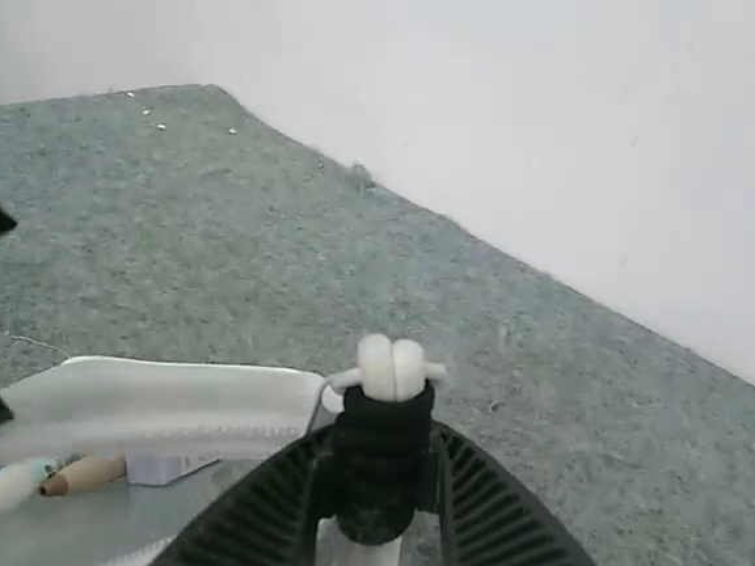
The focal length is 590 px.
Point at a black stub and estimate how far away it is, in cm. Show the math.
Pixel: (379, 438)
Endpoints: (334, 464), (425, 464)
Size in the image = 425 - 334 = 91 px
Actual size ≈ 1.8 cm
Distance = focal length × actual size / size in the image = 590 × 1.8 / 91 = 11.7 cm
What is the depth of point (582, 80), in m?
0.489
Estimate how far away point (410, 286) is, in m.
0.499
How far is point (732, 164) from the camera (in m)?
0.461
